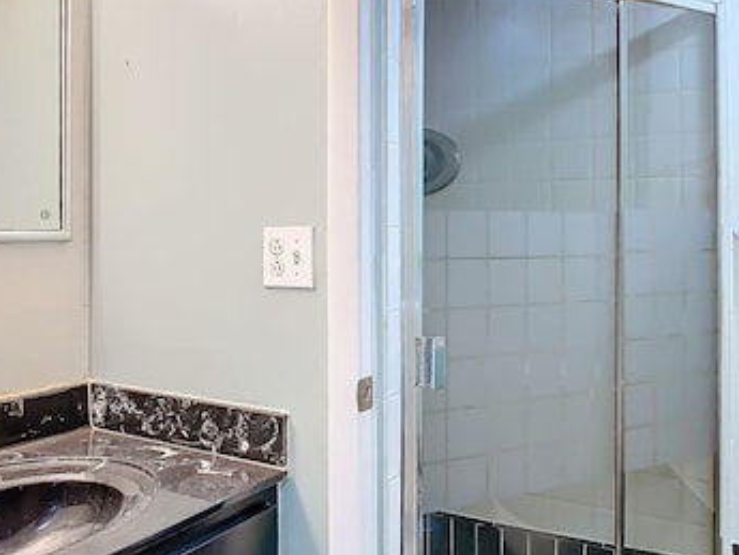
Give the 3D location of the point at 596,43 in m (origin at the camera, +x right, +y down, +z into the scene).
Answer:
(0.68, -0.70, 2.14)

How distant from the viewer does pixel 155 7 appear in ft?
4.68

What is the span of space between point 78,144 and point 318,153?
611 millimetres

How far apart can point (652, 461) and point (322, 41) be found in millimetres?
1664

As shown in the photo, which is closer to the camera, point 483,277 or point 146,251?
point 146,251

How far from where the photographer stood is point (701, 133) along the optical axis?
2179 millimetres

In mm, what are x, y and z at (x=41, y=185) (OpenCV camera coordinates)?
(-686, -193, 1472)

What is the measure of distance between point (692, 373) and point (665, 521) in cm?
45

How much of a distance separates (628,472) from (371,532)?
1.20 meters

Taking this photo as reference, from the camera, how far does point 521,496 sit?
2.24m

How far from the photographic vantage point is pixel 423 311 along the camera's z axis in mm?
1753

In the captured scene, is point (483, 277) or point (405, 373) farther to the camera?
point (483, 277)

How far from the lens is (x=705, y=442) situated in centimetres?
220

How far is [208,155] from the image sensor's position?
4.50 feet

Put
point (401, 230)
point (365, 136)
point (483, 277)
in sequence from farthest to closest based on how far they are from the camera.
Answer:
point (483, 277)
point (401, 230)
point (365, 136)

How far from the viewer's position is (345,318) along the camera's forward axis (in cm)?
125

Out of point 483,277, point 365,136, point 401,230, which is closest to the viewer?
point 365,136

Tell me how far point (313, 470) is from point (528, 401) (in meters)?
1.08

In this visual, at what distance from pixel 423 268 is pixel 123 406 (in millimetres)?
767

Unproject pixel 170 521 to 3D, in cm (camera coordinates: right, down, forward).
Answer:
(-29, 36, 106)

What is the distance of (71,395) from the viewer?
1521 millimetres

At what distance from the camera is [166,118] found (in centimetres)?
142

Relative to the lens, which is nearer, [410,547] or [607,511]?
[410,547]
